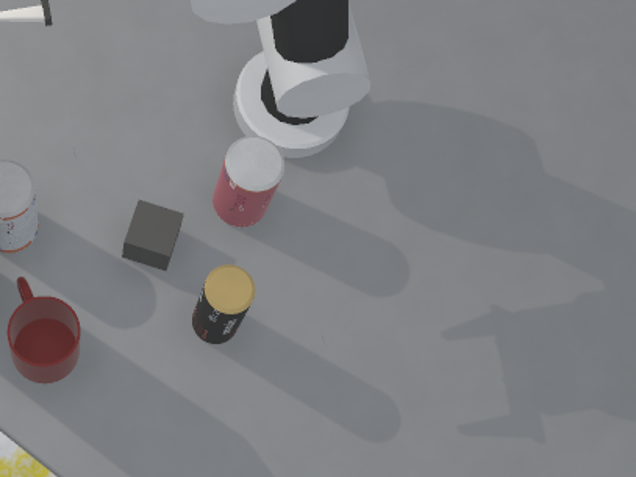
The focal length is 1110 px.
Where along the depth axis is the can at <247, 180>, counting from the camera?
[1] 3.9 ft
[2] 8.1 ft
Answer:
1
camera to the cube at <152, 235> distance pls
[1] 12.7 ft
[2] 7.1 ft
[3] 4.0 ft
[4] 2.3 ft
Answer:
3
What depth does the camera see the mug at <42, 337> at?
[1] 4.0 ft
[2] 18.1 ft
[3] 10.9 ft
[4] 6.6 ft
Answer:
1
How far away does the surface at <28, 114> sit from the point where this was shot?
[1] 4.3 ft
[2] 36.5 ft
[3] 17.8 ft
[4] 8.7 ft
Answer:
1
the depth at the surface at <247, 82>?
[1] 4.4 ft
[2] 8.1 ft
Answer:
1
